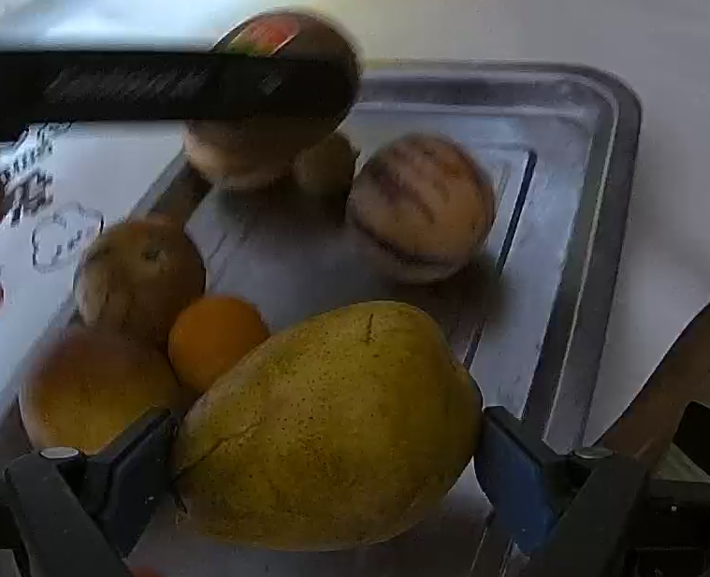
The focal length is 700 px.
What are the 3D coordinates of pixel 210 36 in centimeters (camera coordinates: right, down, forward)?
(-9.0, -15.6, 41.0)

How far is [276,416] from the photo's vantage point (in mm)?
122

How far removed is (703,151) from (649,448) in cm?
13.9

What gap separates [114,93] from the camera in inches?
5.38

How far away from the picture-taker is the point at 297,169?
0.947ft

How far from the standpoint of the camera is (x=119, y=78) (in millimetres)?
136

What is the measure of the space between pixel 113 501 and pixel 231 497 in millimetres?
28

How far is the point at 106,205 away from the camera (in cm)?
32.6

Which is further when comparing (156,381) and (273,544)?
(156,381)

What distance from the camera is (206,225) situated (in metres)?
0.299

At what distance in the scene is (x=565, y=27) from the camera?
0.349 metres

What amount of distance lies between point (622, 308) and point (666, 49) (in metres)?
0.176

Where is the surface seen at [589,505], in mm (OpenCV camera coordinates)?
(29, 27, 79)

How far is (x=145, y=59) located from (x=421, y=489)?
0.338 ft

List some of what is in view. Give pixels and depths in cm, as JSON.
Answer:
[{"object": "large yellow-green mango-shaped fruit", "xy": [329, 424], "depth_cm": 12.0}, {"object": "rectangular shiny metal tray", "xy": [610, 171], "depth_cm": 24.0}, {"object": "small orange citrus", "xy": [219, 339], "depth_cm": 22.2}, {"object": "striped pale melon-like fruit", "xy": [420, 209], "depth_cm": 21.8}]

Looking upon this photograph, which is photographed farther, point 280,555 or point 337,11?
point 337,11

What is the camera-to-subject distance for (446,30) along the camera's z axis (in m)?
0.365

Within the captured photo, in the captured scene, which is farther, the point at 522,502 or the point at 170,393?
the point at 170,393
